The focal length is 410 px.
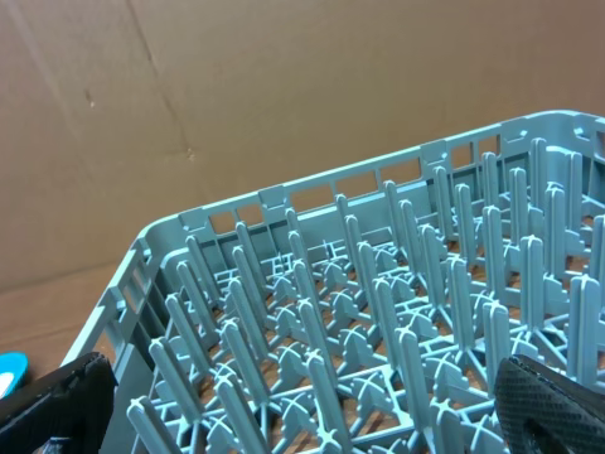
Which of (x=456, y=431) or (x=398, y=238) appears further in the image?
(x=398, y=238)

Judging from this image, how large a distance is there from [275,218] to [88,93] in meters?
0.317

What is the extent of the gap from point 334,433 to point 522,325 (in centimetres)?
16.4

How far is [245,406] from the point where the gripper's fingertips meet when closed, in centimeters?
14.9

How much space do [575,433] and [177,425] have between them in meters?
0.287

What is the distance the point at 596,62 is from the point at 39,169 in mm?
794

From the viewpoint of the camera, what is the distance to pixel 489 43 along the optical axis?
0.534 metres

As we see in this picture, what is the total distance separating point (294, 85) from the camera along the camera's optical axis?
0.549 meters

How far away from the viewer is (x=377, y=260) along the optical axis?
0.437m

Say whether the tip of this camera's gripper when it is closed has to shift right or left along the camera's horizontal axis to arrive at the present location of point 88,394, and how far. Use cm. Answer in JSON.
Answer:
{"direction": "left", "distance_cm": 4.5}

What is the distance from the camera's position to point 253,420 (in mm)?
232

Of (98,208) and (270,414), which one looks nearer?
(270,414)

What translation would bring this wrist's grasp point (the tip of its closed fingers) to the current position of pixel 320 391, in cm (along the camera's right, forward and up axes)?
(1.0, 13.2, -5.7)

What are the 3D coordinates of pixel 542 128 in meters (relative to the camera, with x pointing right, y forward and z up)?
(0.266, 0.449, 0.110)

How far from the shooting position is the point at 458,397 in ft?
0.874

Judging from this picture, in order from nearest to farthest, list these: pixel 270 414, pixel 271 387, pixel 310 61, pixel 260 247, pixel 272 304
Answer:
pixel 270 414
pixel 271 387
pixel 272 304
pixel 260 247
pixel 310 61

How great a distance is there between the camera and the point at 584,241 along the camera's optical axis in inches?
15.38

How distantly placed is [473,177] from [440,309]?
0.638ft

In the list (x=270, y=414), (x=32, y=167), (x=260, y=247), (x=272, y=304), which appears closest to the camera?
(x=270, y=414)

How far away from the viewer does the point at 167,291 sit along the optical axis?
1.450 feet

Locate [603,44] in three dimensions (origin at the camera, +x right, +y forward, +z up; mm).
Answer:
(402, 539, 244)

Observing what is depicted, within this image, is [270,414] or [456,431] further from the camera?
[270,414]

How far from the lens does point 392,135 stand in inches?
22.96

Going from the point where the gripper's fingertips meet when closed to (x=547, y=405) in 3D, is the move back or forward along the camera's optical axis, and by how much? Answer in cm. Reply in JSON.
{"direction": "back", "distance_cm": 1.9}

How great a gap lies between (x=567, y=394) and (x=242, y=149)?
1.801 ft

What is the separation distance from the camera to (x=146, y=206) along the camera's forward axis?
61.8 centimetres

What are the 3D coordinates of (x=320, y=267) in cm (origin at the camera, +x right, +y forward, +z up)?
(2.0, 44.2, -4.4)
